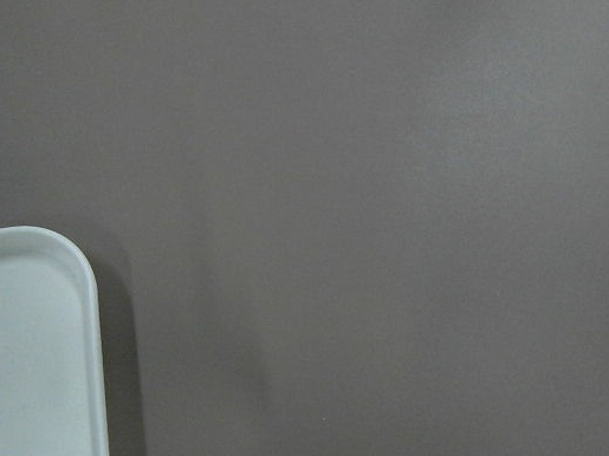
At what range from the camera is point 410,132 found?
0.968 ft

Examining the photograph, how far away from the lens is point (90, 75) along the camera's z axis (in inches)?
11.53

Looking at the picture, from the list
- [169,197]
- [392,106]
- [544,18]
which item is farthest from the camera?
[544,18]

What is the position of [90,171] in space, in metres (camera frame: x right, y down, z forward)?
(-0.108, -0.028, 0.277)

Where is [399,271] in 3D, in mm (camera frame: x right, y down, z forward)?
(47, 22, 273)

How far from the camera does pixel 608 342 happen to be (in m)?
0.270

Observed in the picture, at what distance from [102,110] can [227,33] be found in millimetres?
79

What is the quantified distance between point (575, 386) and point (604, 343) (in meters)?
0.027

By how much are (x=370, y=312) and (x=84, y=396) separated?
0.453 ft

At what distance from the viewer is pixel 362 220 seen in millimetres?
279

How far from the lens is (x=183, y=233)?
0.890 feet

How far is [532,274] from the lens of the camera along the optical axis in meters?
0.277

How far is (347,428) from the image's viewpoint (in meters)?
0.250

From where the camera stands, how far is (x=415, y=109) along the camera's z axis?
0.299 m

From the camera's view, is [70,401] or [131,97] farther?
[131,97]

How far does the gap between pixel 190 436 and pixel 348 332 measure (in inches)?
3.41

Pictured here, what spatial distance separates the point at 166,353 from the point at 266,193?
93 millimetres

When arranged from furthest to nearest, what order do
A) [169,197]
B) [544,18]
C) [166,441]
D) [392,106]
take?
[544,18] → [392,106] → [169,197] → [166,441]

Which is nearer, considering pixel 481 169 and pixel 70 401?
pixel 70 401

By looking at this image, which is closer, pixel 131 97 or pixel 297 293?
pixel 297 293

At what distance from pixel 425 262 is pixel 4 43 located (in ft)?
0.818

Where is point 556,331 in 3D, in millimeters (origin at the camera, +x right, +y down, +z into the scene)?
(124, 51, 270)

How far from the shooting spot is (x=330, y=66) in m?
0.303
